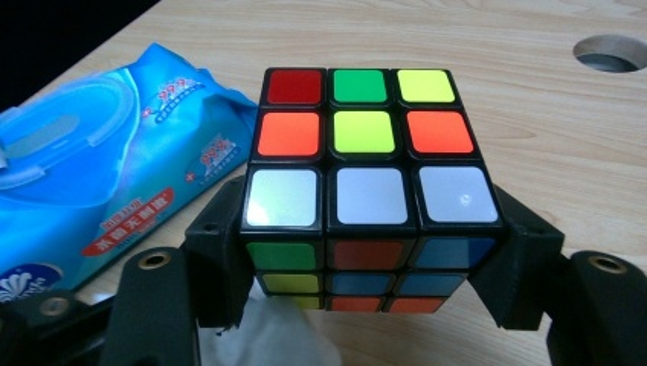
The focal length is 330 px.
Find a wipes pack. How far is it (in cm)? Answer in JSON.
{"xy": [98, 174], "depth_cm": 18.9}
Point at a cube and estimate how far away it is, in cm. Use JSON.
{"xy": [363, 183], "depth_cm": 7.6}
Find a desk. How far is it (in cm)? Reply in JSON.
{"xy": [536, 138], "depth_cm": 21.8}
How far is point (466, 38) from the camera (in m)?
0.298
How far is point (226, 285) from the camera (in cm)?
6.9
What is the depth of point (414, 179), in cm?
7.7
